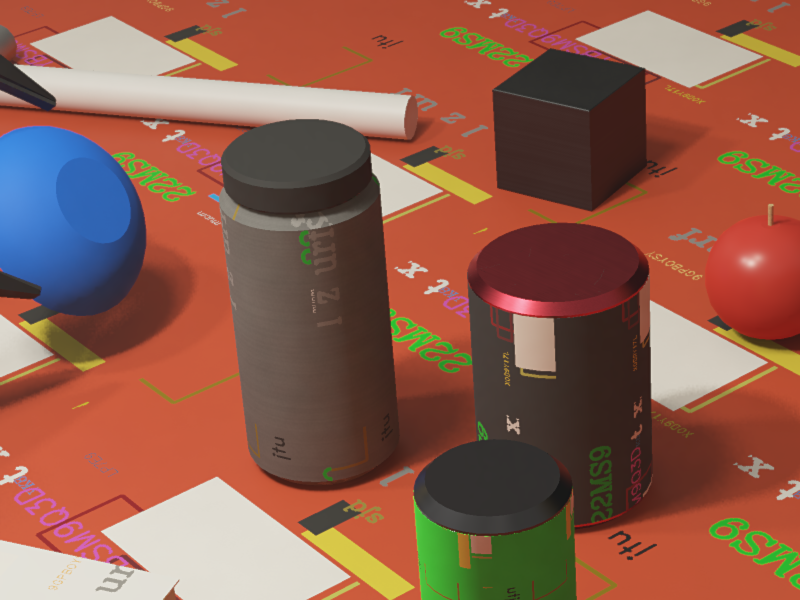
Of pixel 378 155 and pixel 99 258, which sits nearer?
pixel 99 258

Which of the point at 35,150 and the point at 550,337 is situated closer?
the point at 550,337

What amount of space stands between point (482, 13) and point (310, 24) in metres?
0.11

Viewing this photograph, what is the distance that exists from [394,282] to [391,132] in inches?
6.01

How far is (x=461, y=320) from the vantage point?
1.12 metres

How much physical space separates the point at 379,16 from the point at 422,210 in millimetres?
263

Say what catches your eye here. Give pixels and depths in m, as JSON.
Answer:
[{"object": "bowl", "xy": [68, 220], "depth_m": 1.071}, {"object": "can", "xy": [567, 357], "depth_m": 0.924}]

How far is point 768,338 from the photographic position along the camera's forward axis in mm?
1079

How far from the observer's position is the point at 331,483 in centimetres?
100.9

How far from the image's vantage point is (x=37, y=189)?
3.510 feet

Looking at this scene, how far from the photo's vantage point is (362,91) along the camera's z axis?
1359mm

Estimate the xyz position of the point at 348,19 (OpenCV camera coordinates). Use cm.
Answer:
(-3.2, -17.5, 145.2)

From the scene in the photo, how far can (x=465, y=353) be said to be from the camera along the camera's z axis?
1.10 m

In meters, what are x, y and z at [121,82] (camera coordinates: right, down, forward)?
(-0.160, -0.125, 1.335)

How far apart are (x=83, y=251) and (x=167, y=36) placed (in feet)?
1.31

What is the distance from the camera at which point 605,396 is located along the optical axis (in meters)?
0.94

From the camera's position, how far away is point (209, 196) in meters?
1.26

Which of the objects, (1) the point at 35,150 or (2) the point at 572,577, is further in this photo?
(1) the point at 35,150
